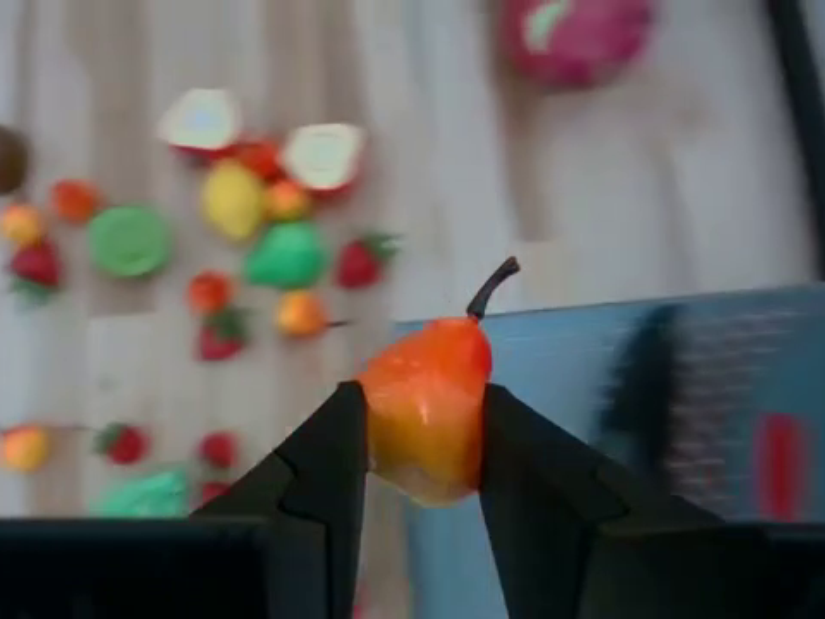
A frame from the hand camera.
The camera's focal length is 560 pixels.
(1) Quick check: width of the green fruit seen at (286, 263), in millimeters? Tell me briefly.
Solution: The green fruit seen at (286, 263) is roughly 53 mm across.
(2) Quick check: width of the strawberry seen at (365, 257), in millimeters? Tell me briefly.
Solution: The strawberry seen at (365, 257) is roughly 34 mm across.
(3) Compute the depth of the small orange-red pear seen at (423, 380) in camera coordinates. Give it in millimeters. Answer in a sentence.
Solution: Relative to the camera, the small orange-red pear seen at (423, 380) sits at a depth of 97 mm.
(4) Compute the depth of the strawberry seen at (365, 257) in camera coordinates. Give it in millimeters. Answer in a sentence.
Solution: The camera sees the strawberry seen at (365, 257) at a depth of 380 mm.
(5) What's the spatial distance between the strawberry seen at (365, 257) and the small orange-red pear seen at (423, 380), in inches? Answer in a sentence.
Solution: The segment joining the strawberry seen at (365, 257) and the small orange-red pear seen at (423, 380) has a length of 11.3 in.
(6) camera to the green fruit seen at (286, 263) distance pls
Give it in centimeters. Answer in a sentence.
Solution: The distance from the camera to the green fruit seen at (286, 263) is 38.5 cm.
